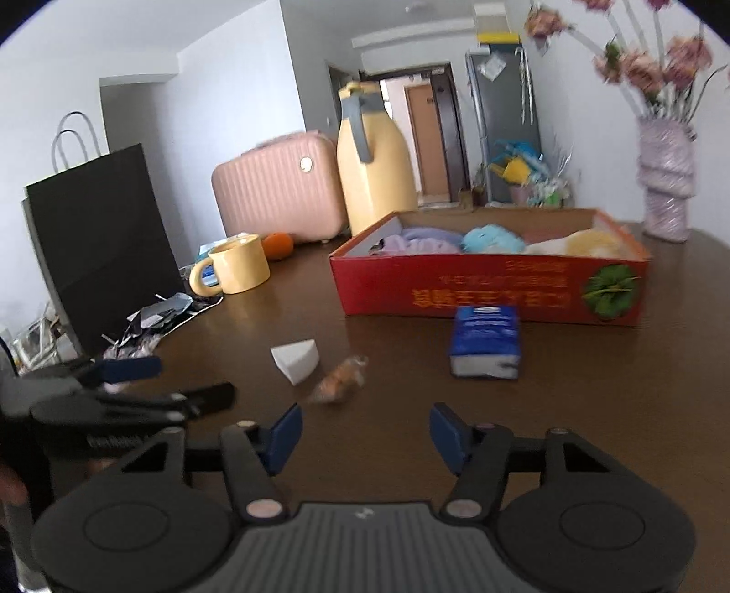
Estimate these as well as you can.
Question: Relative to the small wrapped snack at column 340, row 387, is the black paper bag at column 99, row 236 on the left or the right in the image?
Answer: Left.

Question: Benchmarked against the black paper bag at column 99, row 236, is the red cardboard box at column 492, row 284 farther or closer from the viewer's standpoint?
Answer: Closer.

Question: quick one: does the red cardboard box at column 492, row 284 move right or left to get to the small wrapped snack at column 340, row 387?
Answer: Left.

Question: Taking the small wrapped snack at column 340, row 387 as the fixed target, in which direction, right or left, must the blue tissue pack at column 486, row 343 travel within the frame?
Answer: Left.

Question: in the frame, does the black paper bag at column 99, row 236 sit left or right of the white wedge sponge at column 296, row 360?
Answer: Left.

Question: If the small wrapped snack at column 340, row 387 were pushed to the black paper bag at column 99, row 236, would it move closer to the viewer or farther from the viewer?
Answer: Farther.

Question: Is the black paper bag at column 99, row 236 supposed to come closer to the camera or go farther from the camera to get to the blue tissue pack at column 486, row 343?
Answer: Closer.

